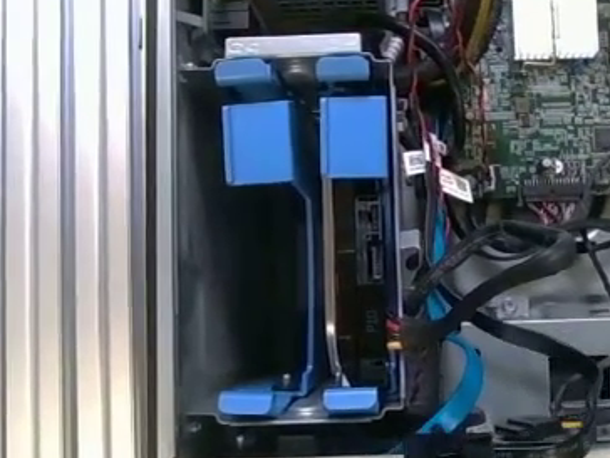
Input: Could you estimate how far the point at (x=573, y=118) is from the camera?
Output: 33.8 cm, roughly.
Input: Of the two, the point at (x=56, y=374) and the point at (x=486, y=364), which is closest to the camera?
Output: Pretty sure it's the point at (x=486, y=364).
Input: the point at (x=190, y=359) further than 40 cm from cam
Reply YES or NO.
Output: NO.
